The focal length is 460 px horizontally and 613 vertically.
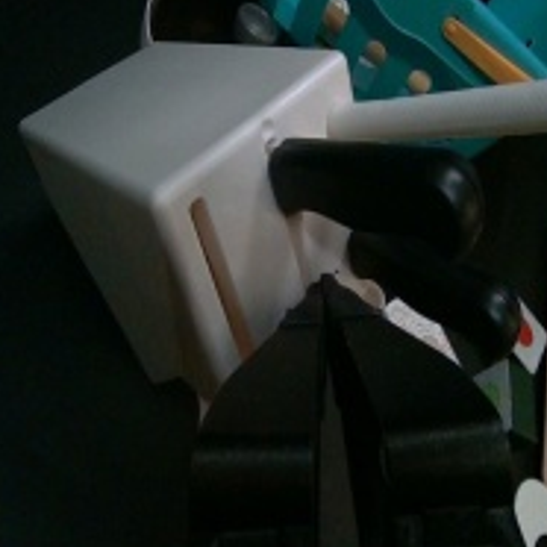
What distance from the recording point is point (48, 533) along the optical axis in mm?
212

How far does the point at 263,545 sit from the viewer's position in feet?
0.236

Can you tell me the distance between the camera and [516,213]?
43.1 centimetres

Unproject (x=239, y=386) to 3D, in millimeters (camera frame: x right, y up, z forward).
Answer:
(-6, -16, 90)

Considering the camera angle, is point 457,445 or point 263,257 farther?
point 263,257

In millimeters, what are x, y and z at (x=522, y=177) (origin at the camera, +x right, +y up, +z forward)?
(257, 74, 452)

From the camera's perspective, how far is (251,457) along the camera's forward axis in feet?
0.242

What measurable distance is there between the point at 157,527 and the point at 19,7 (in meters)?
0.249

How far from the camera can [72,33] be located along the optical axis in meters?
0.297

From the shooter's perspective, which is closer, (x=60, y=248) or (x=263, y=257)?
(x=263, y=257)

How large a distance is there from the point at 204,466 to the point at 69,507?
6.91 inches

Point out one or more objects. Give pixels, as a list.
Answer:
- cream block (154,180)
- pale rod (522,107)

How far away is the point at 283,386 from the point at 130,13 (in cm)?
29.6

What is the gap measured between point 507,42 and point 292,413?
0.266 m

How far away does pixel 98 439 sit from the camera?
231 millimetres

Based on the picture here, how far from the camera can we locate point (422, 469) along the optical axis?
0.234 ft

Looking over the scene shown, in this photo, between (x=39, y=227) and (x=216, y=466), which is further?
(x=39, y=227)

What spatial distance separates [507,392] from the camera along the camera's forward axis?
1.022 feet
